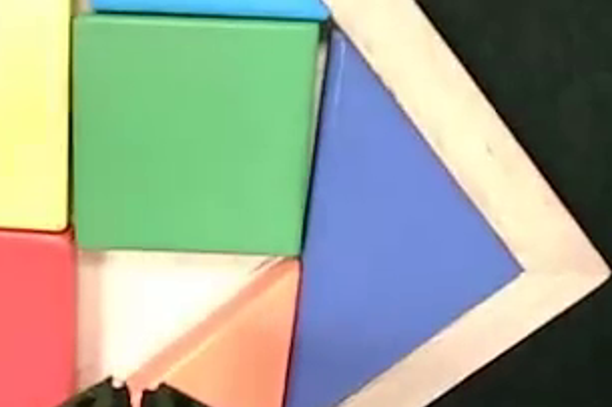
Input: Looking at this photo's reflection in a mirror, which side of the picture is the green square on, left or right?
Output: Right
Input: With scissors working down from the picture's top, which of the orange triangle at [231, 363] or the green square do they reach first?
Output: The green square
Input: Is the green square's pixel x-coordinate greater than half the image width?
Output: No
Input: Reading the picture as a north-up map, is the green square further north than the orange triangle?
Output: Yes
